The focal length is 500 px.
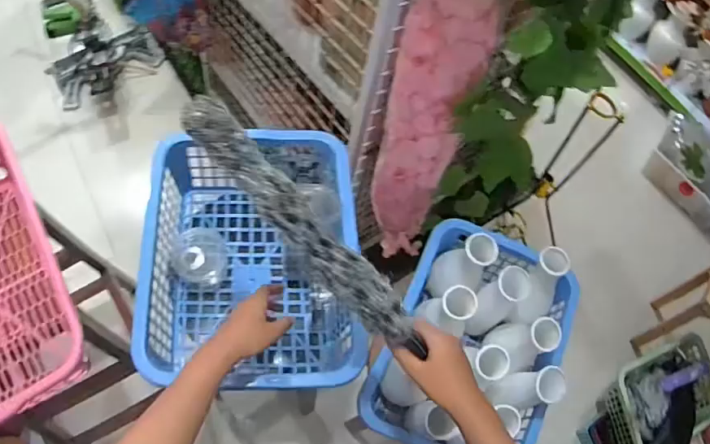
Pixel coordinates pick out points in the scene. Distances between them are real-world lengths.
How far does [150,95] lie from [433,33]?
1.533 m

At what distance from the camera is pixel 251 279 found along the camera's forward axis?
809 millimetres

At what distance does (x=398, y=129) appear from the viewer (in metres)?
0.798

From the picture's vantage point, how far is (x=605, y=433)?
1.322 meters

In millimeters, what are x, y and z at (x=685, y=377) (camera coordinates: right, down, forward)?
(975, 483, 1176)

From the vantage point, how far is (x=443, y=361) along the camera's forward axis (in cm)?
54.3

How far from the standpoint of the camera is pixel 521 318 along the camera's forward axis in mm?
900

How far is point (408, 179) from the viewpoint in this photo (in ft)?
2.886

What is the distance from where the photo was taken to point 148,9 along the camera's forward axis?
4.159 feet

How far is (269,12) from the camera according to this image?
106.4 cm

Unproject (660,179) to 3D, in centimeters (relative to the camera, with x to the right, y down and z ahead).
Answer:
(130.5, -13.2, 182.5)

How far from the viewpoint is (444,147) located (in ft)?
2.706

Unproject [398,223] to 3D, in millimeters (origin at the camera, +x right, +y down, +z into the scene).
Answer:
(87, 4, 998)
